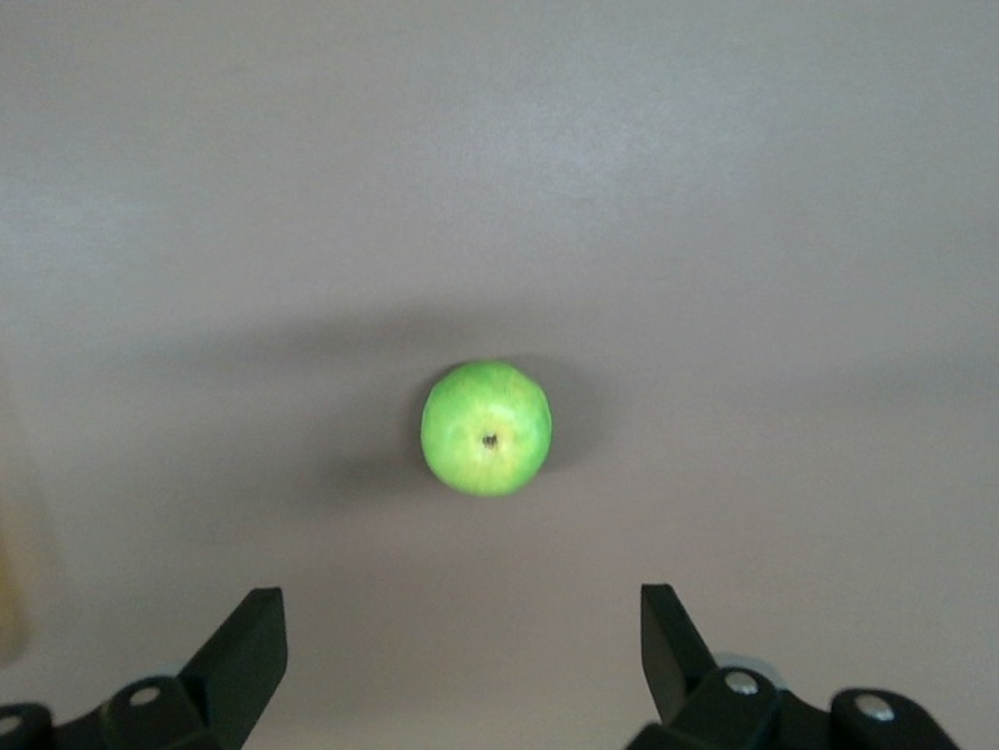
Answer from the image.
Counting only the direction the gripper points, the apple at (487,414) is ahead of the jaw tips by 17.9 cm.
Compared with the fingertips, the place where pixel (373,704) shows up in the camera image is lower.
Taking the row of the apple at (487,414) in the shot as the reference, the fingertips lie below it.
